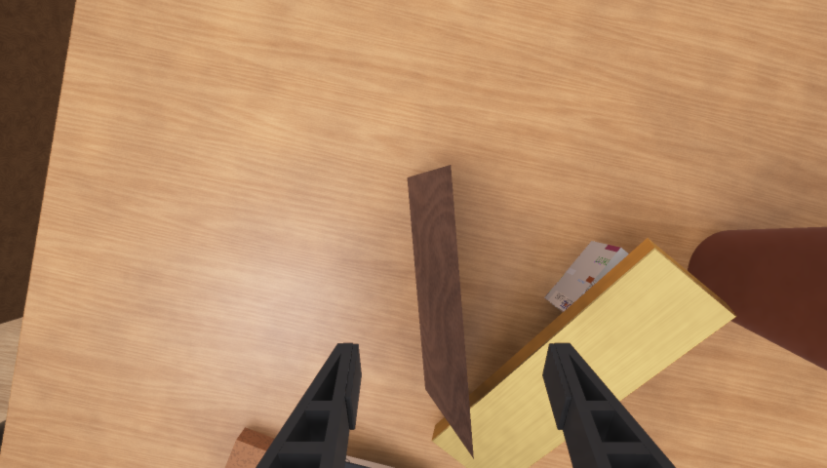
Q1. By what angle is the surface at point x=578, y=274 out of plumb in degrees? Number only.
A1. 0

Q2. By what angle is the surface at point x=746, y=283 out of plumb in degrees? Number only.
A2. 5

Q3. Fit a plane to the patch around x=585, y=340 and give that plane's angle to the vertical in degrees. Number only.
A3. 69

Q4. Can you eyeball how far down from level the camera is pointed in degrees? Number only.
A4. 86

